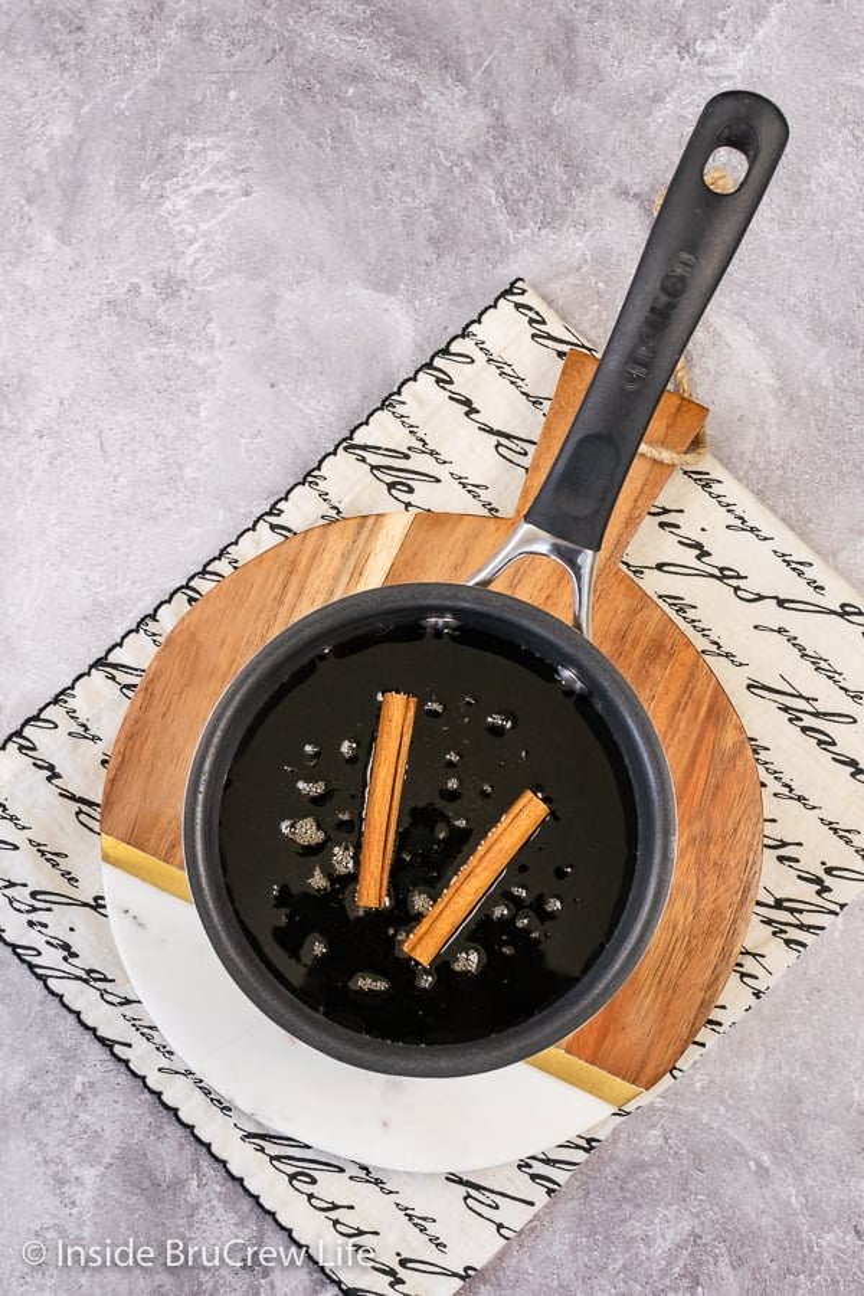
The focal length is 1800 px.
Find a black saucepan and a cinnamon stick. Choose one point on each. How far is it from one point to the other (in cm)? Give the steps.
Black saucepan: pixel (473, 740), depth: about 62.8 cm
Cinnamon stick: pixel (383, 797), depth: about 61.6 cm
Gap in the image plane: about 3.6 cm
Depth gap = 62.8 - 61.6 = 1.2 cm
Total distance = sqrt(gap in the image plane^2 + depth gap^2) = sqrt(3.6^2 + 1.2^2) = 3.8 cm
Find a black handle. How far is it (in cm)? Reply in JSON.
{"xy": [660, 316], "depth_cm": 61.8}
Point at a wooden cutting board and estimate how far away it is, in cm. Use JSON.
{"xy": [540, 582], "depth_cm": 67.4}
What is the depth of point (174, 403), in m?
0.797
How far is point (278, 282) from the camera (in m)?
0.798
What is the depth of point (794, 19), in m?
0.797
